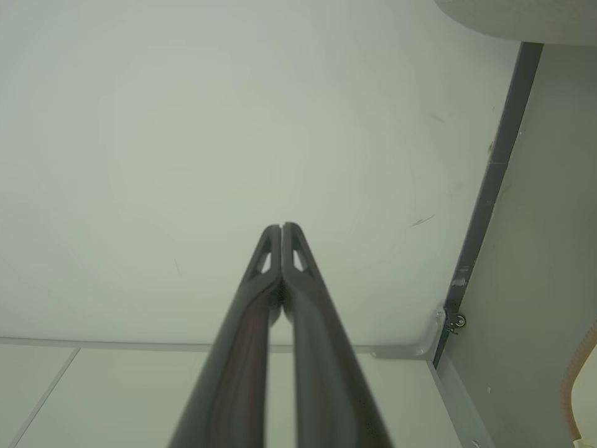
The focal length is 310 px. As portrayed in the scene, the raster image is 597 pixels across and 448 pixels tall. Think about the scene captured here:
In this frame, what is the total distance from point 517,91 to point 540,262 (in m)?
0.370

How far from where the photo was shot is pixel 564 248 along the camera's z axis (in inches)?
24.07

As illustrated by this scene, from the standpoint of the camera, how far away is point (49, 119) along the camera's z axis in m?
0.652

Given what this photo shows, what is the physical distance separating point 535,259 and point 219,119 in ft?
2.406

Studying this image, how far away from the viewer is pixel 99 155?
2.285ft

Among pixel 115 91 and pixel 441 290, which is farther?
pixel 441 290

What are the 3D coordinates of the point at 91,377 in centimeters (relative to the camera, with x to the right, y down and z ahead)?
(-64.9, 48.0, 86.8)

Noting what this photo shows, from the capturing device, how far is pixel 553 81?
0.640 metres

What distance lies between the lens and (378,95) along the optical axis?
2.323ft

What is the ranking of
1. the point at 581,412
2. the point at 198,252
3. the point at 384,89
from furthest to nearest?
the point at 198,252 → the point at 384,89 → the point at 581,412

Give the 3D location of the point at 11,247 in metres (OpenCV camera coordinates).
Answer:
(-0.806, 0.064, 0.778)

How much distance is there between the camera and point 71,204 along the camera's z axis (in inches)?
29.22

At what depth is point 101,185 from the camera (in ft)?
2.387

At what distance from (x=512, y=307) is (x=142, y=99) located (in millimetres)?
949

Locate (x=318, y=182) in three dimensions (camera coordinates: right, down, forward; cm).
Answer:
(4.9, -10.1, 77.5)

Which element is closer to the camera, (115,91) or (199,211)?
(115,91)

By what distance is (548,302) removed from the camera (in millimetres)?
637

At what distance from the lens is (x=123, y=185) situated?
2.408ft

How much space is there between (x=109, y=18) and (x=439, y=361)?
125.1 centimetres

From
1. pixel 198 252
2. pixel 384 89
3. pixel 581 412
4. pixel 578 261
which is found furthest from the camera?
pixel 198 252

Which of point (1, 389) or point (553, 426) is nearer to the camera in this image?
point (553, 426)

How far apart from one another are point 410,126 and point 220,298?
680 mm

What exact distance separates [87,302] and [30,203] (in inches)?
13.03
